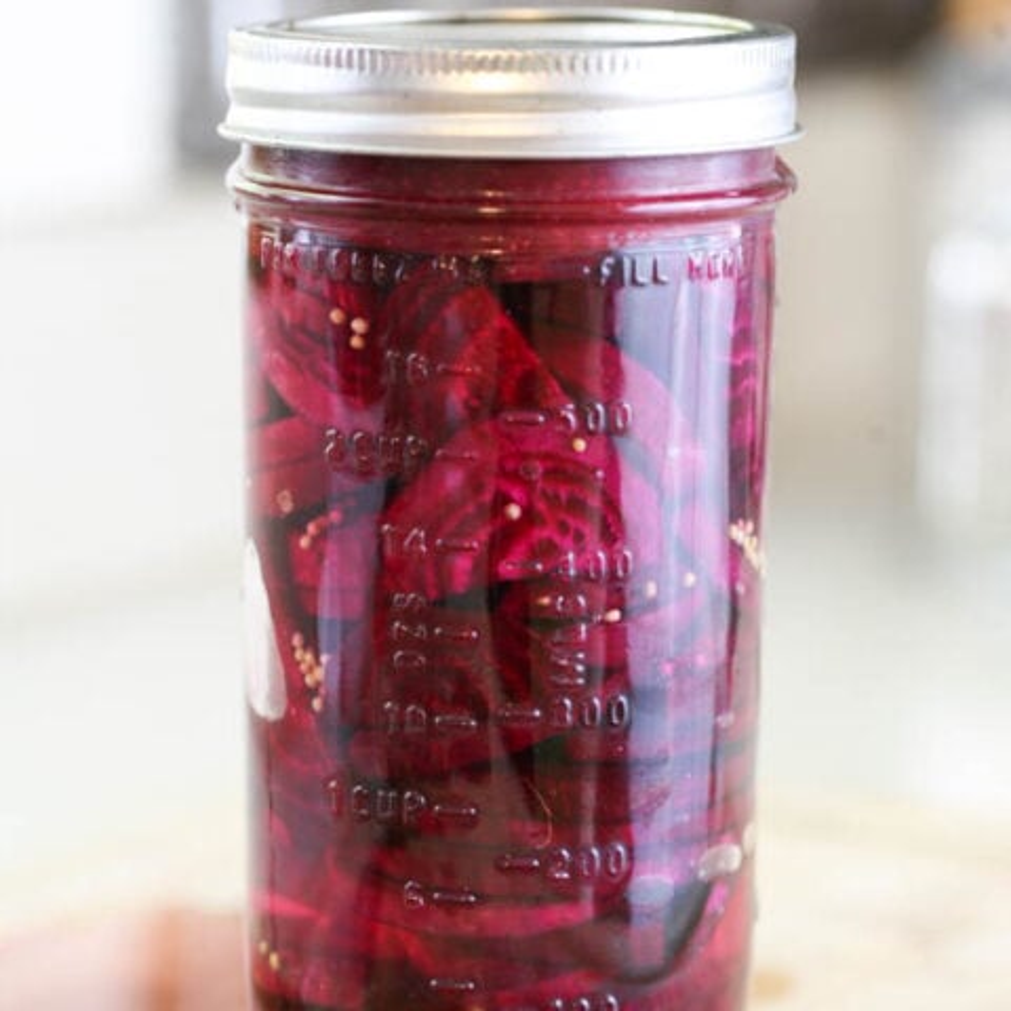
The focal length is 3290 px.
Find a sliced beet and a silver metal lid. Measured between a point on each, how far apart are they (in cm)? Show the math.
Sliced beet: pixel (514, 510), depth ≈ 53.4 cm
Silver metal lid: pixel (512, 83), depth ≈ 51.4 cm
Difference across the image ≈ 6.7 cm
Depth difference = 53.4 − 51.4 = 2.0 cm
Straight-line distance = √(difference across the image² + depth difference²) = √(6.7² + 2.0²) = 7.0 cm
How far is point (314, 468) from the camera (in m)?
0.55
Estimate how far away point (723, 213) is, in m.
0.54
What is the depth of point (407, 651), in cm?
54.3
